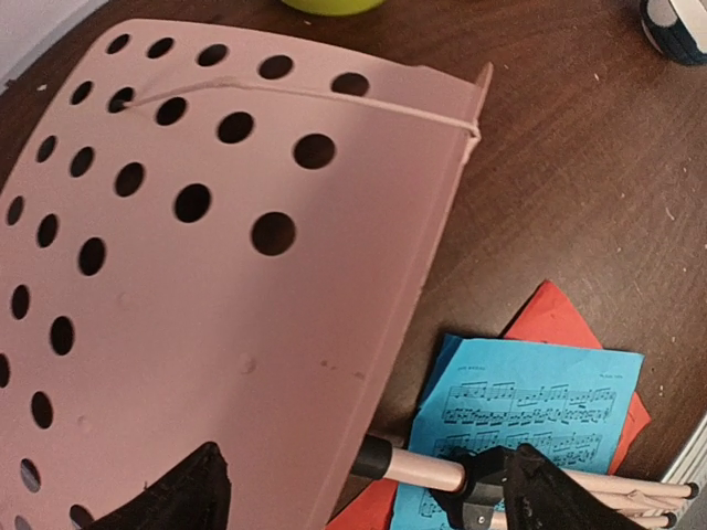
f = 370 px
Prompt: Distance of the spot at (556, 278) from camera < 40 centimetres?
Response: Yes.

Prompt: Distance of the spot at (228, 451) from camera < 20 centimetres?
Response: Yes.

Prompt: Distance of the spot at (386, 155) from camera < 40 centimetres?
Response: Yes.

